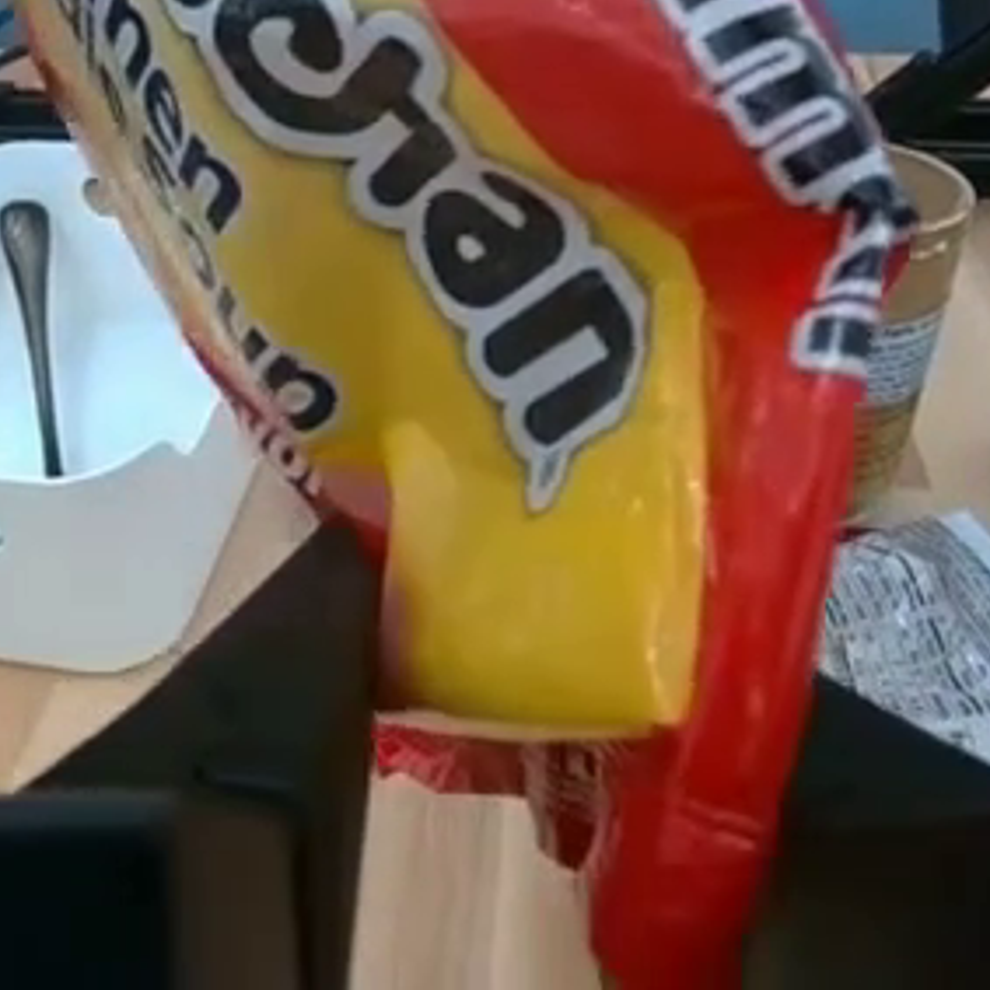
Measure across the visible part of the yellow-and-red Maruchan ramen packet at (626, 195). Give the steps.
Physical size ≈ 5.3 cm
Edge pixels: (244, 408), (846, 73)
Apparent size = √((846 - 244)² + (408 - 73)²) = 689 px
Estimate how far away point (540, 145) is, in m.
0.076
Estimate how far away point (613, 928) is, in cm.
7.8
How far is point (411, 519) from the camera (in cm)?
8.6
